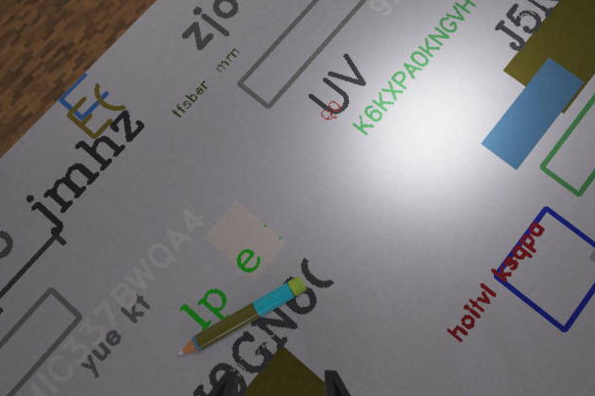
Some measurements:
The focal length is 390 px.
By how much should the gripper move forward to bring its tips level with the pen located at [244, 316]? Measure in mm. 106 mm
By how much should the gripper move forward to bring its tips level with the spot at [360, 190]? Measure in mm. 141 mm
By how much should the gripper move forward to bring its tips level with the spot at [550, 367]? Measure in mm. 102 mm
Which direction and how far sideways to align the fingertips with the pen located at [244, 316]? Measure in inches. left: 1 in
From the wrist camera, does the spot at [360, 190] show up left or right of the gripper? right
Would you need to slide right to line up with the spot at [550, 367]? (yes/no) yes
